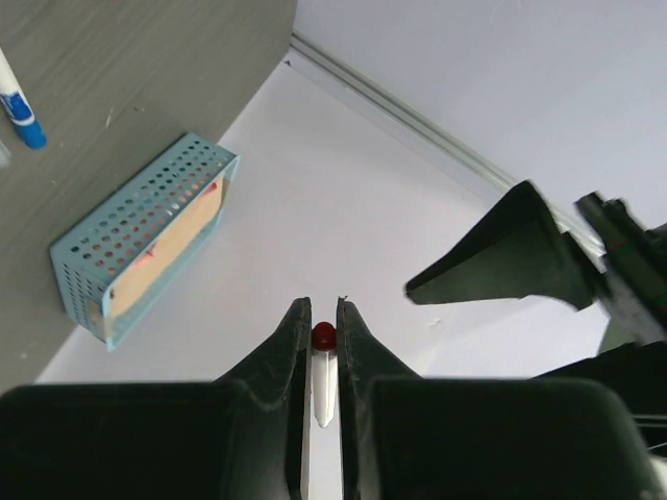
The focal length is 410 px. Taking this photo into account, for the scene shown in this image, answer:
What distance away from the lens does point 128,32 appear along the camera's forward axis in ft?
1.194

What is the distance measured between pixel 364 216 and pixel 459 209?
8.85 inches

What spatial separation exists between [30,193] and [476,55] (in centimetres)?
68.5

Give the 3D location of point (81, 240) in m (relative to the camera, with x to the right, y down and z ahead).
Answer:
(-0.280, -0.017, 0.462)

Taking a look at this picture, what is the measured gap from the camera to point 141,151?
516 mm

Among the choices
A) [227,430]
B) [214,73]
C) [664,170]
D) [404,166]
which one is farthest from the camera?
[404,166]

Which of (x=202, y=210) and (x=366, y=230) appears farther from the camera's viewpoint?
(x=366, y=230)

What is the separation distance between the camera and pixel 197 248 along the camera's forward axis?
732mm

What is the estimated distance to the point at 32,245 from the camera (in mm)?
417

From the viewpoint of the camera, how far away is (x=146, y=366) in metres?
0.700

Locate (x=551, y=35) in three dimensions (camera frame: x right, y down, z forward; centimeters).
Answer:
(33.6, -32.9, 60.8)

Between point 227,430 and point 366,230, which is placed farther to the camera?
point 366,230

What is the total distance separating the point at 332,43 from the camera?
838 millimetres

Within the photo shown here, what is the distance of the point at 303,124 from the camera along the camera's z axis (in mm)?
860

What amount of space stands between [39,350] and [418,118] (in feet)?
2.659

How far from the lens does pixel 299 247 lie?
0.806 m

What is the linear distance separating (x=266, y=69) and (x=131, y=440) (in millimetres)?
843
